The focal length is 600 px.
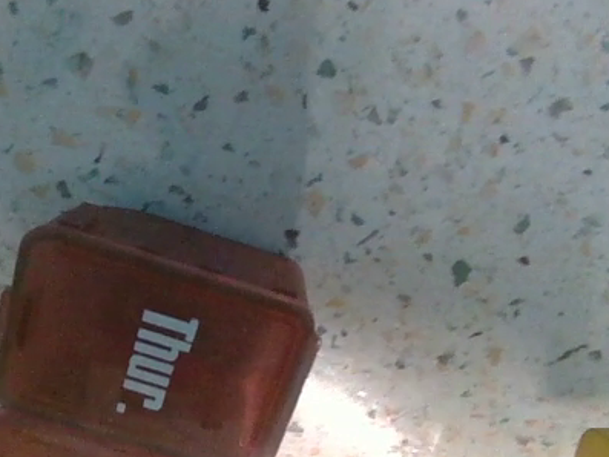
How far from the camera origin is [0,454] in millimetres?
81

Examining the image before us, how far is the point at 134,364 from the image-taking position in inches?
3.08

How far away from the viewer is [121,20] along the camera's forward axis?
0.280ft

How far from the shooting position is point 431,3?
8.7 cm

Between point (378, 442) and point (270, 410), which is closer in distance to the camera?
point (270, 410)

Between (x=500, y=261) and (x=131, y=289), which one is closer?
(x=131, y=289)

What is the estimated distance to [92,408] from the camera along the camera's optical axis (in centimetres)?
8.0

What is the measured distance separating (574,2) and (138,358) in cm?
7.8

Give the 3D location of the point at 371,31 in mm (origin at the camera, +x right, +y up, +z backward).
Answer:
(10, 28, -87)

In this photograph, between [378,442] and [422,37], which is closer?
[422,37]

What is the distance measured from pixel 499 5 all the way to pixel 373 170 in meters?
0.029

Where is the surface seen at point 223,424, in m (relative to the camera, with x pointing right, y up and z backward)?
(-0.011, -0.027, -0.081)

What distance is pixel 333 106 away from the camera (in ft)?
0.296

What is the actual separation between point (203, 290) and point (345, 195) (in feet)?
0.097

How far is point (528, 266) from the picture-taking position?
9.9cm

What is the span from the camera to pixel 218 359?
0.257 feet

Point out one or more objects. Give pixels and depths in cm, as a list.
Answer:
- containers [154,355]: 7.8 cm

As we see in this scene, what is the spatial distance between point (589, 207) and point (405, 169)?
0.030 metres
